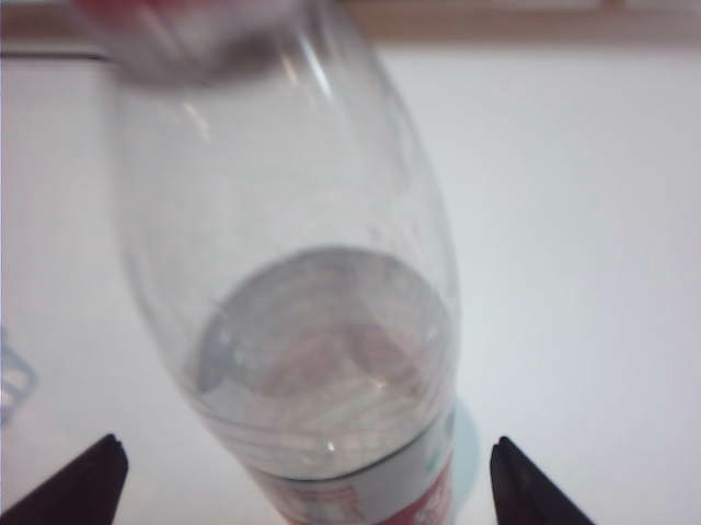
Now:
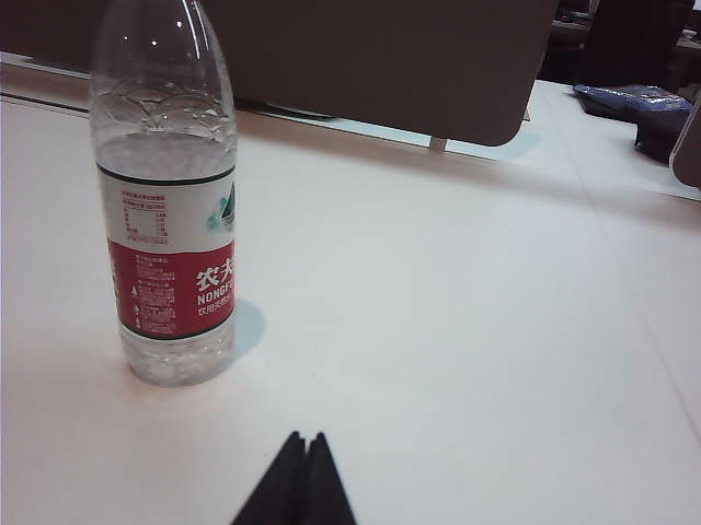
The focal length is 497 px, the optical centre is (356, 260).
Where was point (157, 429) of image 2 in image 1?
out of view
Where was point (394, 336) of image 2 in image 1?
[682, 419]
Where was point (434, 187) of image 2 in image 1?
[636, 75]
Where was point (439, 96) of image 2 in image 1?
out of view
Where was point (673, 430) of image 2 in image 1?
out of view
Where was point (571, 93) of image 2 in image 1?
out of view
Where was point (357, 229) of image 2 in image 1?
[547, 190]
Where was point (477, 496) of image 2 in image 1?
out of view
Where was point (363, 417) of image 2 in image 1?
out of view
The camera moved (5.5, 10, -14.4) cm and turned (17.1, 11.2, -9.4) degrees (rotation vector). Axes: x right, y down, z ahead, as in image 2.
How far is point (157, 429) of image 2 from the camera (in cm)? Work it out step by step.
In image 1: out of view, so can't triangulate
Depth ≈ 26.2 cm
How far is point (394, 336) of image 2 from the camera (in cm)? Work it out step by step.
In image 1: (682, 419)
Lens distortion: small
With the camera's turn undone = (682, 419) rotated by (-17.1, -11.2, 9.4) degrees = (554, 627)
Parallax in y = 627 − 336 = 291 px
Pixels from centre = 627 − 260 = 367 px
Depth = (focal length × move down − pixels from centre × move ahead) ÷ parallax = (497 × 10 − 367 × (-14.4)) ÷ 291 = (4970 − (-5284.8)) ÷ 291 = 10254.8 ÷ 291 = 35.2 cm
